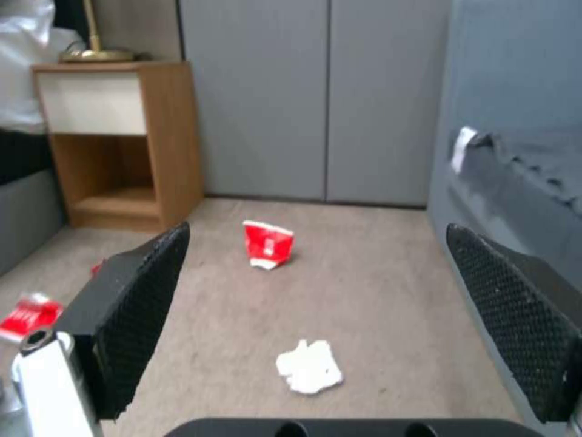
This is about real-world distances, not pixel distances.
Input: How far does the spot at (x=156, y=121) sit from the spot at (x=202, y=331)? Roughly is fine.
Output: 594 millimetres.
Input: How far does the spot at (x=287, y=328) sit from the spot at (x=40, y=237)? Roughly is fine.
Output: 913 millimetres.
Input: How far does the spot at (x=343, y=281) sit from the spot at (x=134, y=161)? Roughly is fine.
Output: 1085 millimetres.
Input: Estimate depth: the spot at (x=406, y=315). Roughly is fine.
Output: 741 millimetres.
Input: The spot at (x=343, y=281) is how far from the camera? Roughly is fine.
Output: 858 millimetres.
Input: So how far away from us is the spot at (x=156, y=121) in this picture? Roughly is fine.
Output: 1009 millimetres.
